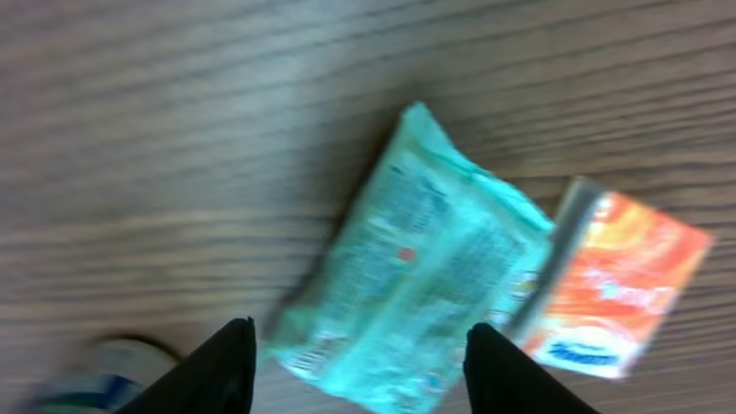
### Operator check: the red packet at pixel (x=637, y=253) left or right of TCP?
Easy: right.

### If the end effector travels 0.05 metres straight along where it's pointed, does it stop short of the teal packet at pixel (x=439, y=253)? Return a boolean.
true

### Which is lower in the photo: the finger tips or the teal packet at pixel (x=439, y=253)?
In the photo, the finger tips appear lower than the teal packet at pixel (x=439, y=253).

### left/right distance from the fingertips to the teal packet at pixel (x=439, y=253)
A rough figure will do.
That's 3 centimetres right.

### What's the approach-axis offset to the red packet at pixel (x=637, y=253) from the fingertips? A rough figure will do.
Something like 6 centimetres.

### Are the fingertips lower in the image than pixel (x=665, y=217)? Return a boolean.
True.

